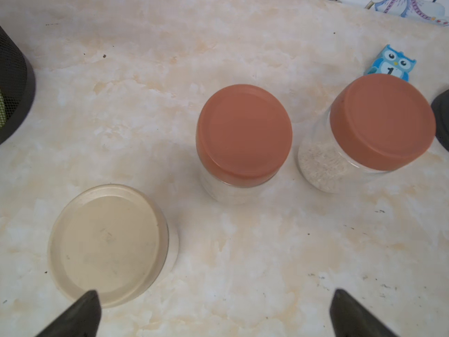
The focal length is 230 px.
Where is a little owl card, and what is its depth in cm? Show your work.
Location: (393, 61)
Edge pixels: (376, 58), (408, 77)
Size in the image = sqrt((408 - 376)^2 + (77 - 58)^2) = 37 px
Real size ≈ 5.2 cm
Distance from the camera = focal length * real size / size in the image = 230 * 5.2 / 37 = 32.3 cm
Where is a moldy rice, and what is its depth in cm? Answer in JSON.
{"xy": [322, 165], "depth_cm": 25.2}
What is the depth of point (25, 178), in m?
0.296
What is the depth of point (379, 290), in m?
0.271
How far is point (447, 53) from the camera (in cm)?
37.9
